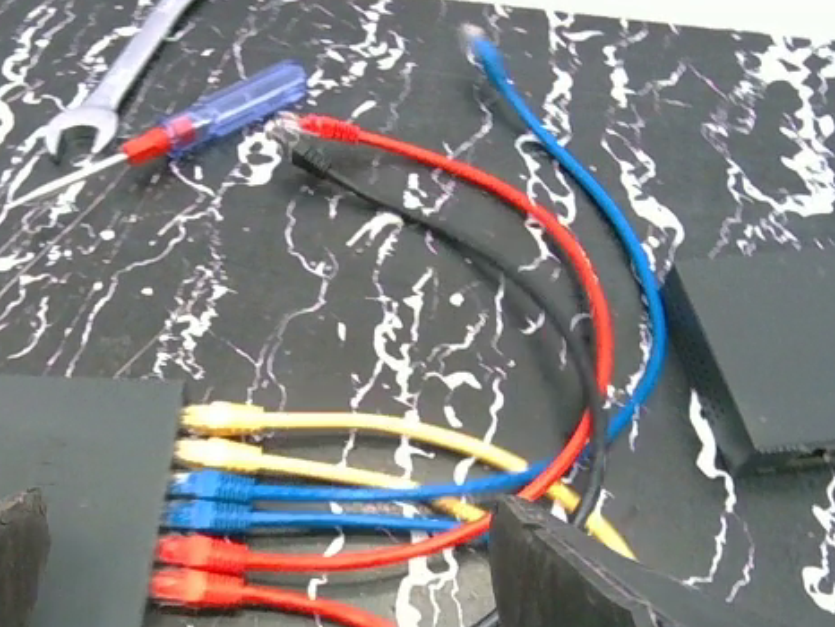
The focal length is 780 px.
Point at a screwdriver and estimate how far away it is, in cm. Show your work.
Location: (273, 90)
Opposite edges: (53, 193), (304, 75)
Apparent size = √((304 − 53)² + (193 − 75)²) = 277 px
True size ≈ 16.3 cm
Depth = focal length × true size ÷ apparent size = 780 × 16.3 ÷ 277 = 45.9 cm
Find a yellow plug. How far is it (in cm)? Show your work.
Location: (221, 418)
Opposite edges: (181, 419), (262, 419)
Apparent size = 262 − 181 = 81 px
True size ≈ 3.5 cm
Depth = focal length × true size ÷ apparent size = 780 × 3.5 ÷ 81 = 33.7 cm
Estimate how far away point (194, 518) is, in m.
0.311
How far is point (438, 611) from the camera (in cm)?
30.2
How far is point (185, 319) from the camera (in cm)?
38.5
